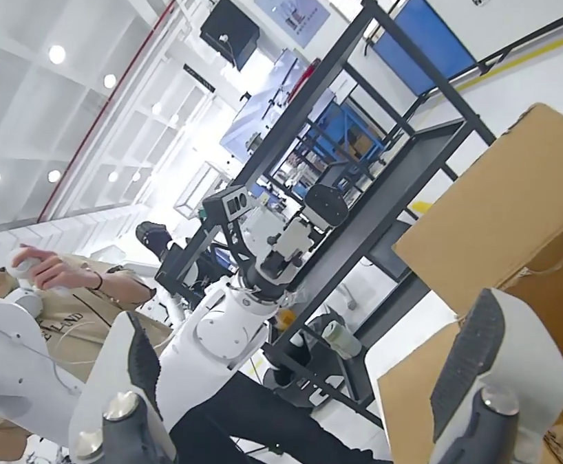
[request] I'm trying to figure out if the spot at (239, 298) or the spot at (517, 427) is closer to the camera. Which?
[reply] the spot at (517, 427)
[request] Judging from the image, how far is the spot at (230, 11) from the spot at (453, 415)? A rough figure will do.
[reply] 3894mm
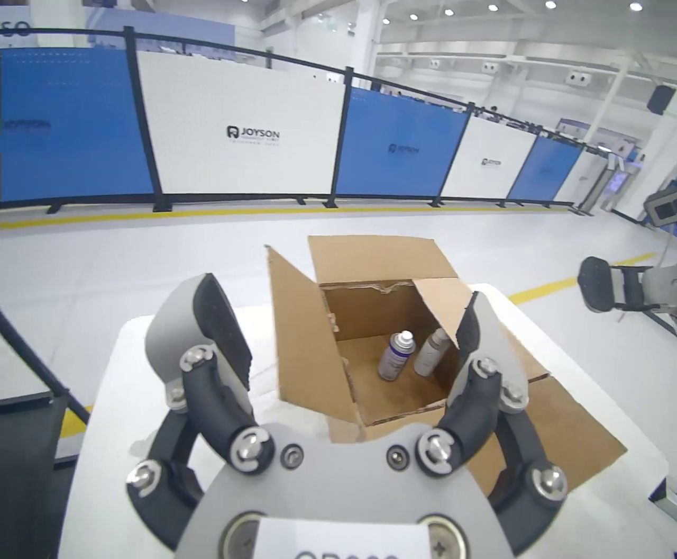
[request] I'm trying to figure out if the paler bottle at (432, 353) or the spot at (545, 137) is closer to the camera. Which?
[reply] the paler bottle at (432, 353)
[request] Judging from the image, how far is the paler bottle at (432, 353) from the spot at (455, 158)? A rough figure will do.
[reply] 3020mm
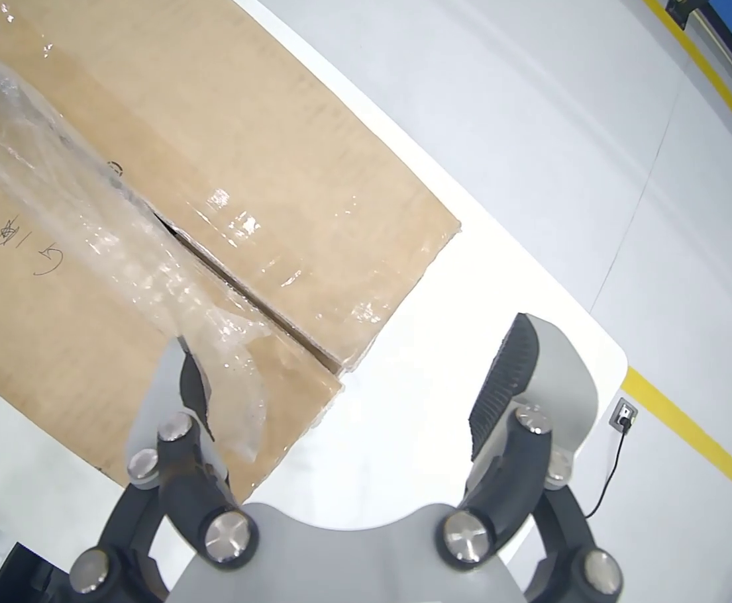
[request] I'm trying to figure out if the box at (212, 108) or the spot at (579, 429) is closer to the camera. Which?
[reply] the spot at (579, 429)
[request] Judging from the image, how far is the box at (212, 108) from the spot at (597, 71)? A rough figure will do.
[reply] 1654mm
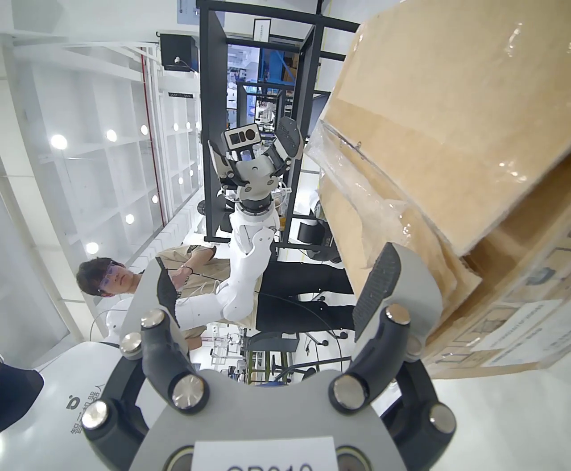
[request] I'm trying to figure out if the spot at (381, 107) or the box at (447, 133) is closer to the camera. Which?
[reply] the box at (447, 133)
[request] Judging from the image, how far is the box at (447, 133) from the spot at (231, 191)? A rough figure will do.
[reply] 311mm
